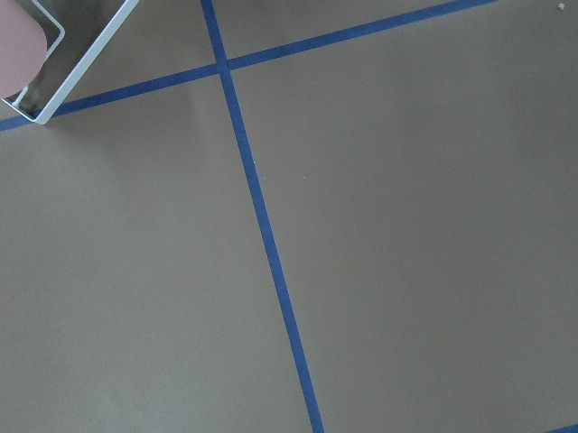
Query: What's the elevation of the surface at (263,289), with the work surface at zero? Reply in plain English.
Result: It's 0 millimetres up.
